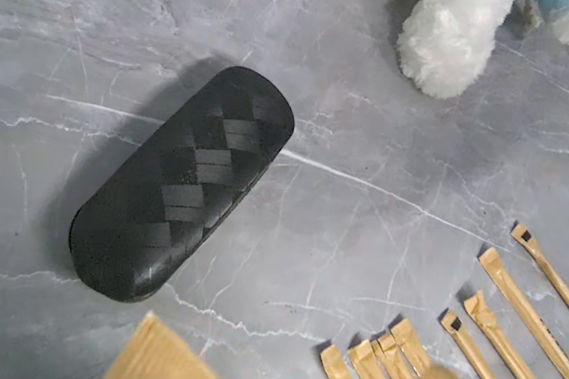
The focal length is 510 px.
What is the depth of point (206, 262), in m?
0.296
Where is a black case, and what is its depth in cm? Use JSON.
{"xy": [145, 221], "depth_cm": 25.6}
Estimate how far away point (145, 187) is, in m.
0.263
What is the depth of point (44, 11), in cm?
32.6
